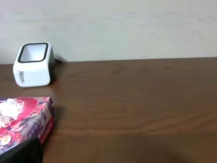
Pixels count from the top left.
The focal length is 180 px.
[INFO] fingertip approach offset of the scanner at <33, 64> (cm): 36
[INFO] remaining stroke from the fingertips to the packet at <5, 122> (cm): 15
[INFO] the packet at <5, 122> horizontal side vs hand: left
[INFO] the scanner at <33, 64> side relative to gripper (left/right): left
